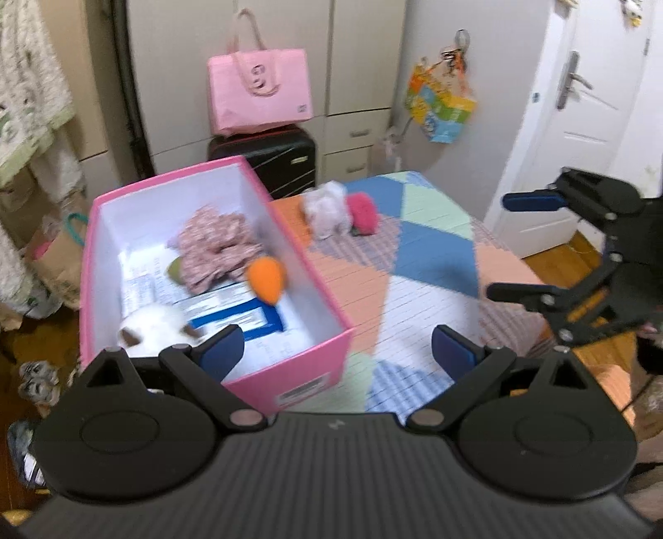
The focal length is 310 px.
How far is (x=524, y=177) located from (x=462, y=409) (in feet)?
3.648

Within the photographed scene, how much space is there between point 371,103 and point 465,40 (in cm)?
51.1

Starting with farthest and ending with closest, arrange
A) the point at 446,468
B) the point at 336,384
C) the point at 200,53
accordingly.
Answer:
the point at 200,53, the point at 336,384, the point at 446,468

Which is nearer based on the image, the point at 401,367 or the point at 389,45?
the point at 401,367

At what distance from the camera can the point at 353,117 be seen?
1.215m

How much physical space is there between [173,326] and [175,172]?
0.200m

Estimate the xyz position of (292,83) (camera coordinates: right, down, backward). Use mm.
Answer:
(-132, -546, -867)

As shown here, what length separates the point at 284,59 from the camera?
82.7cm

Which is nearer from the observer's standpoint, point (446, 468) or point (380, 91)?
point (446, 468)

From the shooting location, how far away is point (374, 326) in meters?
0.337

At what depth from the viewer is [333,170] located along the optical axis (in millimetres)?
1368

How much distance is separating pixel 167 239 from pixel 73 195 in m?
0.833

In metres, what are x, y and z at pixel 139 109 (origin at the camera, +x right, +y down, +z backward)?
(-0.618, -0.464, -0.760)

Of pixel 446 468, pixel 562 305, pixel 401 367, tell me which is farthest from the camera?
pixel 401 367

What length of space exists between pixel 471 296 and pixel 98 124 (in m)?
1.203

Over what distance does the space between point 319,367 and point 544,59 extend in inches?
37.54

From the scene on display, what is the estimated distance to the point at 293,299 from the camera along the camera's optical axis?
1.038 feet

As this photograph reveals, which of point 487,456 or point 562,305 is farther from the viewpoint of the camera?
point 562,305

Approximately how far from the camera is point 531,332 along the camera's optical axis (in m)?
0.337

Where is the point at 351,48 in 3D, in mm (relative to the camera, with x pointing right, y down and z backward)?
(63, -784, -983)

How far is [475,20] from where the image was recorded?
724 millimetres

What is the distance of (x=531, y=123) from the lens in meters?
0.748

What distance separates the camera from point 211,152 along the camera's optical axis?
890 mm
